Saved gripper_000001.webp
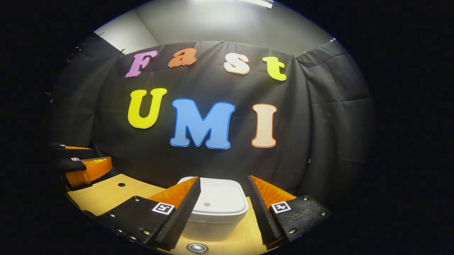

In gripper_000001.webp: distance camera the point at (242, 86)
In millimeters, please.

605 mm

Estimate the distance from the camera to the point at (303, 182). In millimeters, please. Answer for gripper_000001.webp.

594 mm

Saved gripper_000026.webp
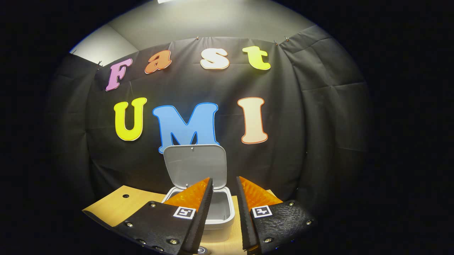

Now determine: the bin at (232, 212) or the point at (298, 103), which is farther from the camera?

the point at (298, 103)

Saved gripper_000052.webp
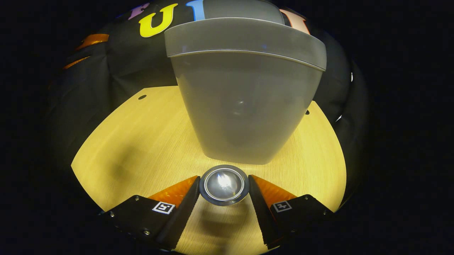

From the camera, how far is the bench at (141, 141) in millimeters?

280 mm

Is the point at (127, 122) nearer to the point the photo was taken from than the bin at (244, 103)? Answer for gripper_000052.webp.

no

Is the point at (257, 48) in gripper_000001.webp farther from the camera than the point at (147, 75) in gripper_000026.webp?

yes

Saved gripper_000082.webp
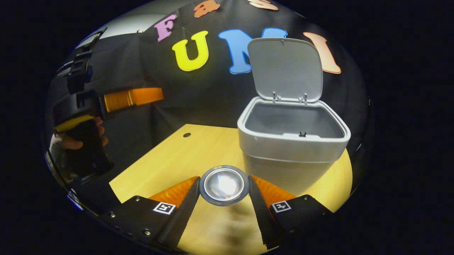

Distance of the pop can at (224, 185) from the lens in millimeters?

116 mm

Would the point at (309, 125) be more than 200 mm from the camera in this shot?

yes

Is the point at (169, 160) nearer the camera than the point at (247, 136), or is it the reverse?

the point at (247, 136)

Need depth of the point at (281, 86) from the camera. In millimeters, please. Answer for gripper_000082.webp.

232 mm

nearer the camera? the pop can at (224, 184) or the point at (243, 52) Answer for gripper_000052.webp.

the point at (243, 52)

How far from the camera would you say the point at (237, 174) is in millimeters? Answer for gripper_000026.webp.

603 mm

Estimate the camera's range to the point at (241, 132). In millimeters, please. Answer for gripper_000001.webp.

607 mm

